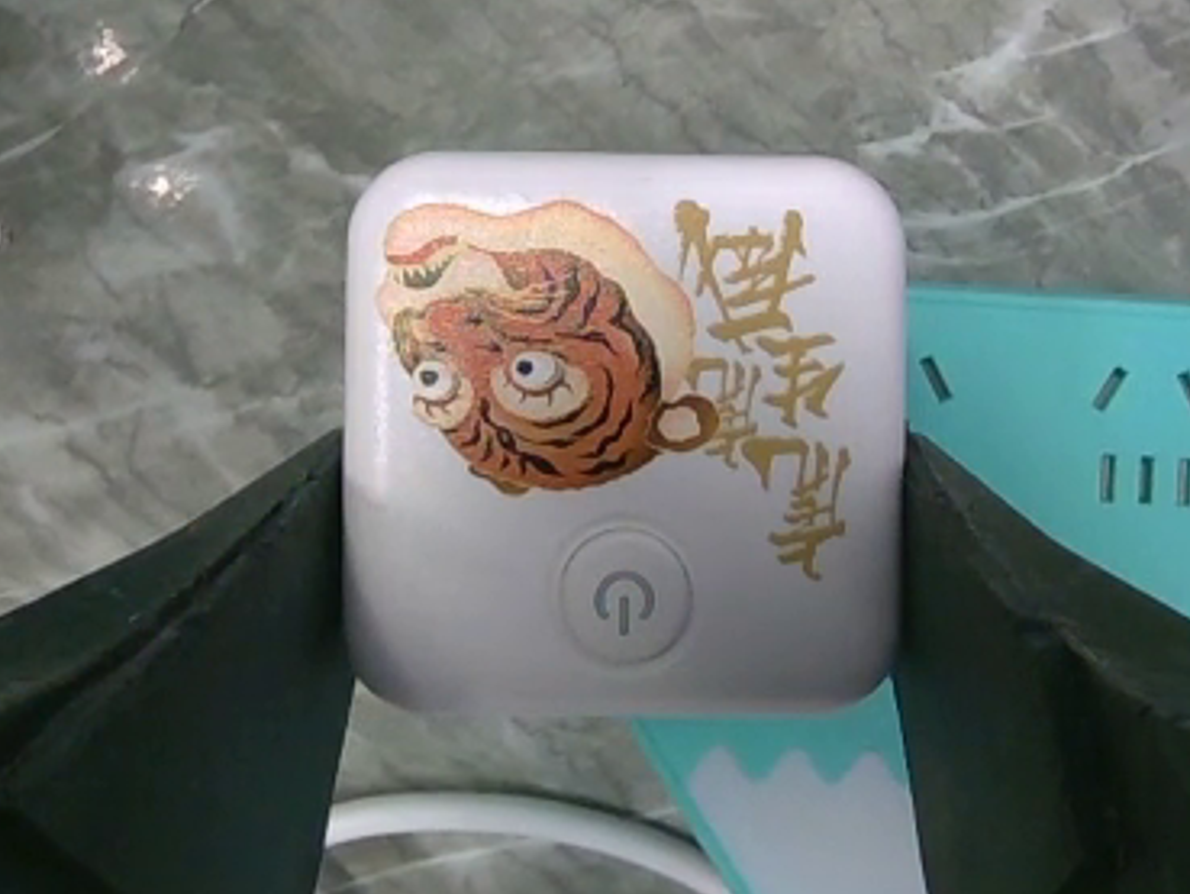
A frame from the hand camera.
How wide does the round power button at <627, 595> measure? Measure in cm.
1.2 cm.
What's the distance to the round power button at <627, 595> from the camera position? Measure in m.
0.123 m.
